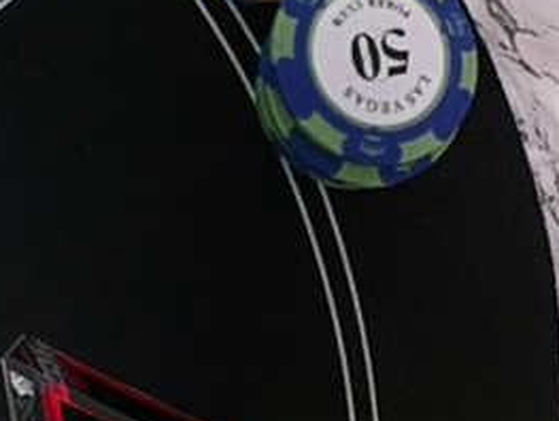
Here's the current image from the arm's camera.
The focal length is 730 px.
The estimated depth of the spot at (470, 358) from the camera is 15.3 cm.
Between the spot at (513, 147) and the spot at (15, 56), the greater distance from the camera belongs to the spot at (513, 147).
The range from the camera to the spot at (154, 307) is 13.7 cm.
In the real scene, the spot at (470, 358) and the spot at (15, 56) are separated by 11.2 cm, point to point.
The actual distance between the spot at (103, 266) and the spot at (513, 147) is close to 9.0 cm.
